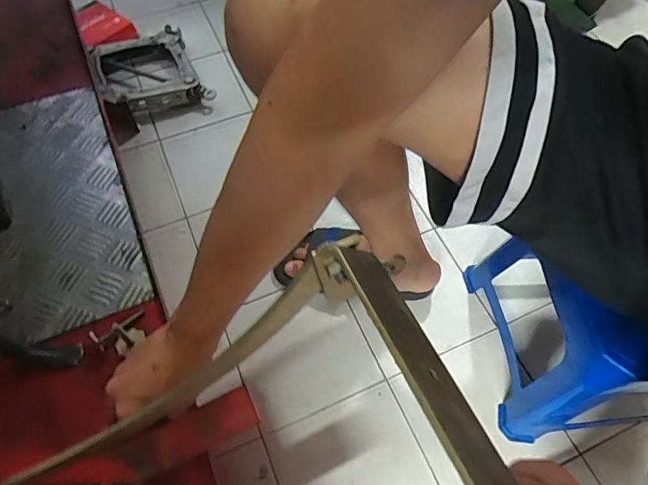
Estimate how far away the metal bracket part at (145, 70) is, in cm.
95.1
